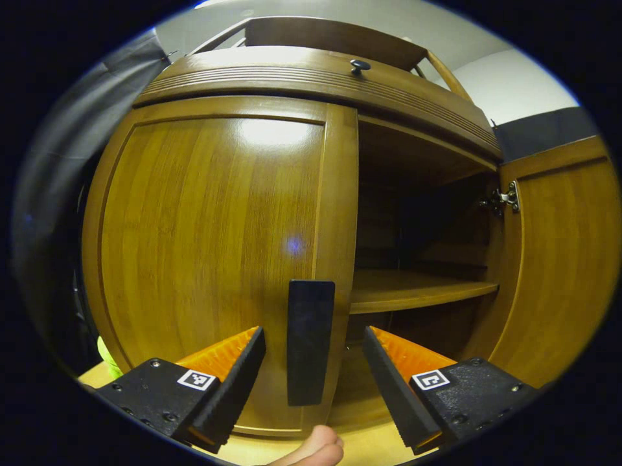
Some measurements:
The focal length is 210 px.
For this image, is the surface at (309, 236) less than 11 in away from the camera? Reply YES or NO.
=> YES
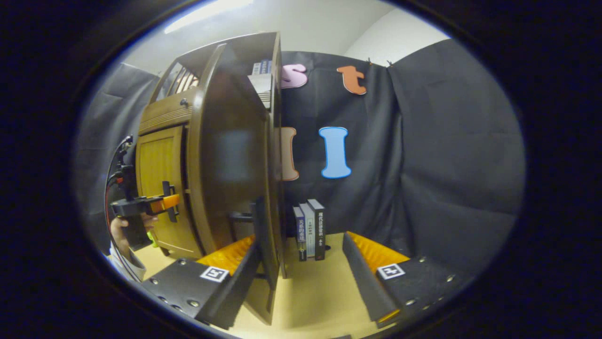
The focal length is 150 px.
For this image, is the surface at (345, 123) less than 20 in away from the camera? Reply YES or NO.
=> NO
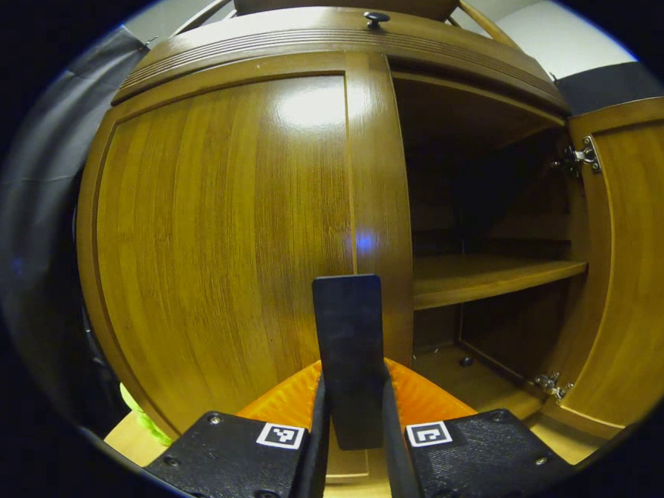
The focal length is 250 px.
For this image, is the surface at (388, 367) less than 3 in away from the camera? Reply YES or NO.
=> NO
